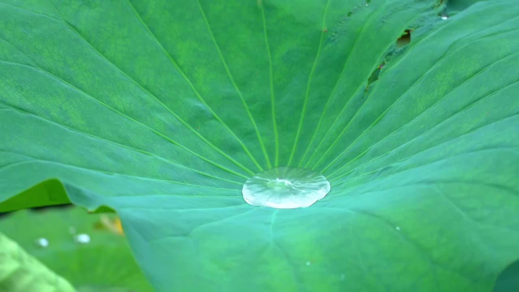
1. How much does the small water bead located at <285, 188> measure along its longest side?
2.0 inches
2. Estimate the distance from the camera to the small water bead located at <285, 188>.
17.4 inches
